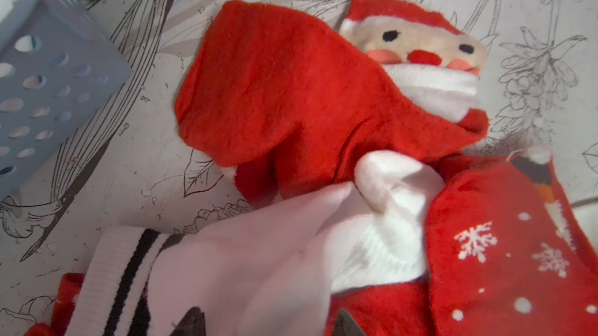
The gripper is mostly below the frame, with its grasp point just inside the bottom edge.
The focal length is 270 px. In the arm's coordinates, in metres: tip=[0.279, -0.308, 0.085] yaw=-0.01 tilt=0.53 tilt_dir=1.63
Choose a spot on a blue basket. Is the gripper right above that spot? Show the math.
Blue basket: at (21, 92)
Going straight down, the gripper lands at: (269, 324)
Offset right in the picture ≈ -0.112 m
Offset up in the picture ≈ 0.085 m
Picture right, in the arm's axes = (cos(yaw), sin(yaw)) = (cos(-0.01), sin(-0.01)) = (1.000, -0.010)
Picture up, in the arm's axes = (-sin(yaw), cos(yaw)) = (0.010, 1.000)
Move = offset right · picture right + offset up · picture up = -0.112 · (1.000, -0.010) + 0.085 · (0.010, 1.000) = (-0.111, 0.086) m
Target = tip + move = (0.279, -0.308) + (-0.111, 0.086) = (0.168, -0.222) m
Distance to move = √((-0.111)² + 0.086²) = 0.140 m
Lined up (within 0.02 m)? 0.140 ≥ 0.02, so no
